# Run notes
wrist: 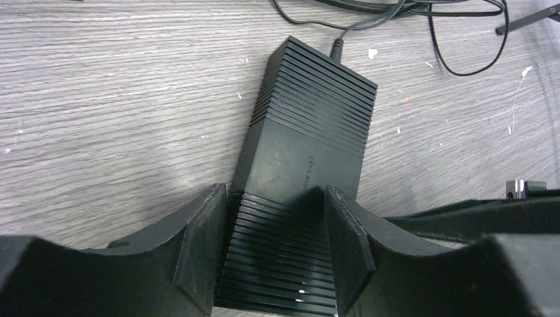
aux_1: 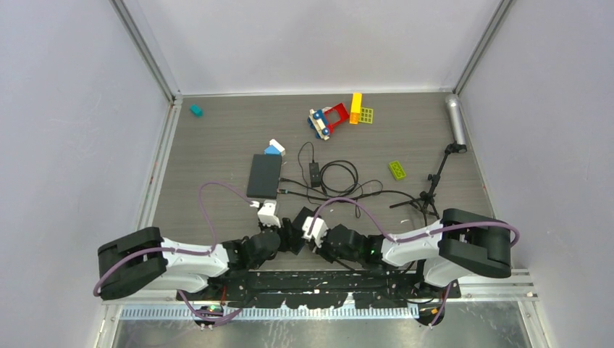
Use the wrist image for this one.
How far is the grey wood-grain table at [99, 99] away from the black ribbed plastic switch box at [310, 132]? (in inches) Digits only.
4.1
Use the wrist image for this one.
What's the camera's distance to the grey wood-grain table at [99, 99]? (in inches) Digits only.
5.3
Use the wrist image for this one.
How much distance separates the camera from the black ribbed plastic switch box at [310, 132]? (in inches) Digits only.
5.9
